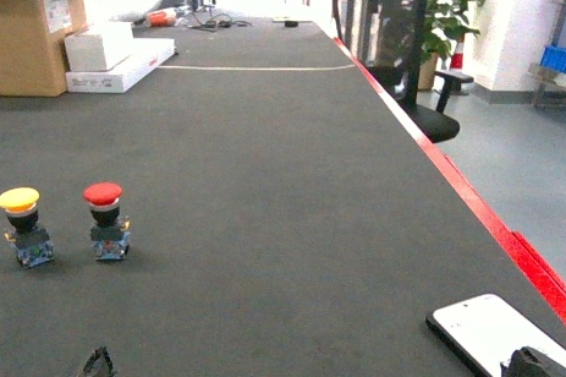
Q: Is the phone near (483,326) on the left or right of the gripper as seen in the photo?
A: Right
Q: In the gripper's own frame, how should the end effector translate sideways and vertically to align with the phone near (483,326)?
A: 18.1 cm to the right, 20.1 cm down
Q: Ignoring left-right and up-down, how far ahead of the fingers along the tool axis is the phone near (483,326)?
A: ~26.4 cm
